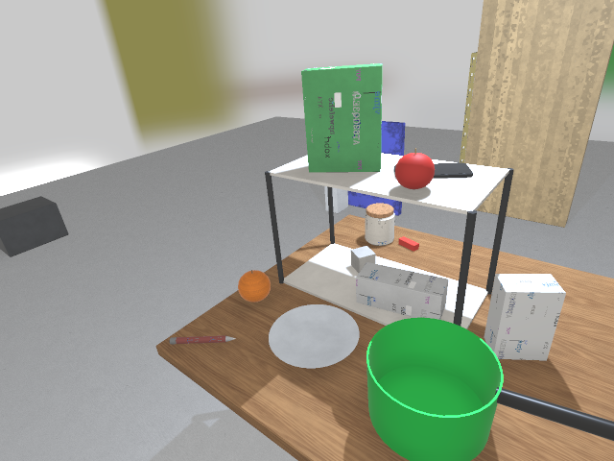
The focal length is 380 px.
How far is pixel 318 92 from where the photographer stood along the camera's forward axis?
76.0 cm

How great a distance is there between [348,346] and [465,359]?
220mm

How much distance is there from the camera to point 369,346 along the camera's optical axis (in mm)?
623

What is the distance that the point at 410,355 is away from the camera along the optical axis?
711 millimetres

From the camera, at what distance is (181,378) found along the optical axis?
158.7 centimetres

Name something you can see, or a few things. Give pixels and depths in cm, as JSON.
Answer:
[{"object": "plate", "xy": [314, 336], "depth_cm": 81.1}, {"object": "marker", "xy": [200, 339], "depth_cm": 81.8}, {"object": "box", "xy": [343, 117], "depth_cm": 77.3}, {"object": "block", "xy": [362, 257], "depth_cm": 98.5}]

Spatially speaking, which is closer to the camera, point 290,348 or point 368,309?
point 290,348

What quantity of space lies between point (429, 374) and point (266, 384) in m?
0.305

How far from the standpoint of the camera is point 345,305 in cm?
89.0

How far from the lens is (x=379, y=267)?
89.3 centimetres

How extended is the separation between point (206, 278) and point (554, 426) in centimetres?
193.7

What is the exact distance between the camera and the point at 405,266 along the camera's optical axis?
1019 millimetres

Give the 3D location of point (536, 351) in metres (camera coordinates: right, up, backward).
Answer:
(0.428, -0.224, -0.704)

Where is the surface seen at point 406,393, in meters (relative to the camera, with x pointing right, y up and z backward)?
(0.175, -0.287, -0.668)

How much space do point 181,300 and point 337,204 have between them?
1.359m

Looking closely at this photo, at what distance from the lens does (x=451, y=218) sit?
2715 mm

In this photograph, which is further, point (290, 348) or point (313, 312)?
point (313, 312)

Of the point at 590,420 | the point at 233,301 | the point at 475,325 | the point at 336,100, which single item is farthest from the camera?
the point at 233,301
